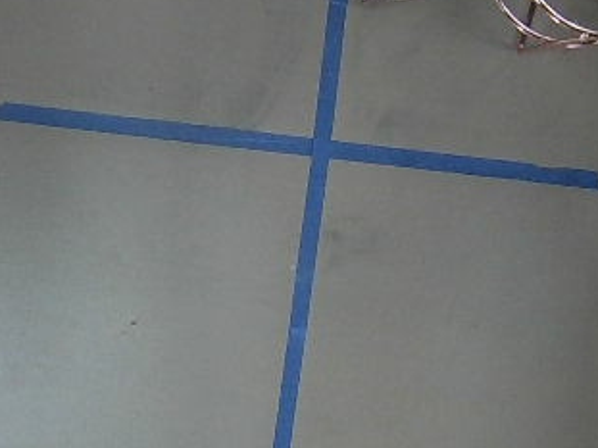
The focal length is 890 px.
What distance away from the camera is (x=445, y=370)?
505 mm

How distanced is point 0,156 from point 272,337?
180 millimetres

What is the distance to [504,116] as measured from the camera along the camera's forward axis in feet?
1.59

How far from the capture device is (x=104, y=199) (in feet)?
1.60

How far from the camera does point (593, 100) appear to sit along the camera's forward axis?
486 mm

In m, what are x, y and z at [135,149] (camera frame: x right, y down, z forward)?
(-0.089, -0.041, 0.485)

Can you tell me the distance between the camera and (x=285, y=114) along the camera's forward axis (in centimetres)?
48.4

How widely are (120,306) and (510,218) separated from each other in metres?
0.22

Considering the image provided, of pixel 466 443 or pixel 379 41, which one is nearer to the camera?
pixel 379 41

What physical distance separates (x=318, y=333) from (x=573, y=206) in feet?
0.52

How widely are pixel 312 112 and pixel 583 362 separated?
20.9 centimetres

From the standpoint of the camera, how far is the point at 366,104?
48.4cm

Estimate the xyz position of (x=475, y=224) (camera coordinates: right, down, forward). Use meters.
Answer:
(0.098, 0.000, 0.494)

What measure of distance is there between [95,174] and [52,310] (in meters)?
0.08

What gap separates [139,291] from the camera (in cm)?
49.6

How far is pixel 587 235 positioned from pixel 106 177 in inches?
10.52

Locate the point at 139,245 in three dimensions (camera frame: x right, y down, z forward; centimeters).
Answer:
(-8.9, 1.2, 49.3)

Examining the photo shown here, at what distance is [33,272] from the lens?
0.49 meters

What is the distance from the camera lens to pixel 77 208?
0.49 metres
